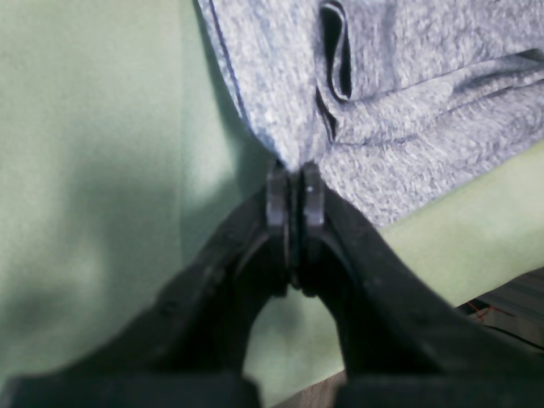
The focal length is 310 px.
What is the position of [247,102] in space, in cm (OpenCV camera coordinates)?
(-0.9, -4.0, 12.2)

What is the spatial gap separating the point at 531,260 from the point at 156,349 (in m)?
0.235

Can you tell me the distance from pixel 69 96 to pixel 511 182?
24.2 cm

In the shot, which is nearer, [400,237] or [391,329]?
[391,329]

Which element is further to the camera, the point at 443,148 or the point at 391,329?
the point at 443,148

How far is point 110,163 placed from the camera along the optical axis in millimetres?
140

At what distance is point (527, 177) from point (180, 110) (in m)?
0.211

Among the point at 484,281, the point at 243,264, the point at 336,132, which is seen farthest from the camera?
the point at 484,281

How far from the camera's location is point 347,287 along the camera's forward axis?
2.91 inches

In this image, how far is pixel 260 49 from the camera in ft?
0.406

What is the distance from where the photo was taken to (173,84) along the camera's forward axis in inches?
5.57

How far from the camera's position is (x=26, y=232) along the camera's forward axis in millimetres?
137

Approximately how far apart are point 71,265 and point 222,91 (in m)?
0.102

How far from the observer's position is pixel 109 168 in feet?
0.460

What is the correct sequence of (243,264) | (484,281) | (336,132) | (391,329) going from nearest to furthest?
(391,329) → (243,264) → (336,132) → (484,281)

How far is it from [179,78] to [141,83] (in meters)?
0.016

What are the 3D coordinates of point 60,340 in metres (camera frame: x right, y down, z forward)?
(-0.092, 0.060, 0.142)

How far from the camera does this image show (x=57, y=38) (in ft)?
0.436

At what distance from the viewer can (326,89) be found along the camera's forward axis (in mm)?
129

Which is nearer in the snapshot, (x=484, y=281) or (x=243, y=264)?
(x=243, y=264)

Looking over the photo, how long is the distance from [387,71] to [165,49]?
0.100m

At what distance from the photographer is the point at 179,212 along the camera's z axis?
147 mm

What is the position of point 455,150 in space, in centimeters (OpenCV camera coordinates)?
(9.5, -2.8, 15.2)
